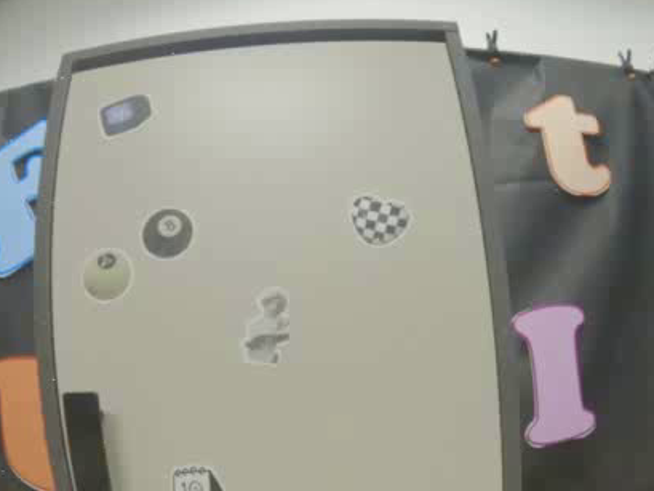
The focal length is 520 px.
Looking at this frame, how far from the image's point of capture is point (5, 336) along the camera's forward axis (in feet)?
2.91

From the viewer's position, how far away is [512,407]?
0.38m

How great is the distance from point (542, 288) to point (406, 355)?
0.77 meters

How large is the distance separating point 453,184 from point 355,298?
5.54 inches

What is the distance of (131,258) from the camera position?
0.41 m

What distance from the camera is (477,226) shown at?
16.66 inches

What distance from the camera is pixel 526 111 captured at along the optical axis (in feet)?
3.75

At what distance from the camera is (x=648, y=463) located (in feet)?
2.97

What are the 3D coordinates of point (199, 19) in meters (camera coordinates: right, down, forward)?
(-0.403, -0.846, 1.464)

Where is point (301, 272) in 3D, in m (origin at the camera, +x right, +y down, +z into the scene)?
(-0.020, 0.024, 0.412)

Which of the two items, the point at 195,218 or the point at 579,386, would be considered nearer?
the point at 195,218

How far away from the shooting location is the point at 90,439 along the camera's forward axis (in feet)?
1.17

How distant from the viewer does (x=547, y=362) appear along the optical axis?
99.8cm

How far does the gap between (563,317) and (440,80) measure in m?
0.78

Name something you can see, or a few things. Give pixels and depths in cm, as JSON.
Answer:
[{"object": "shoe cabinet", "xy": [280, 389], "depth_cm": 38.6}, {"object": "dark vertical handle", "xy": [91, 469], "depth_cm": 34.9}]

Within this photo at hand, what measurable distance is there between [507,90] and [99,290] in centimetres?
111.3

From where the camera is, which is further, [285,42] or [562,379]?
[562,379]
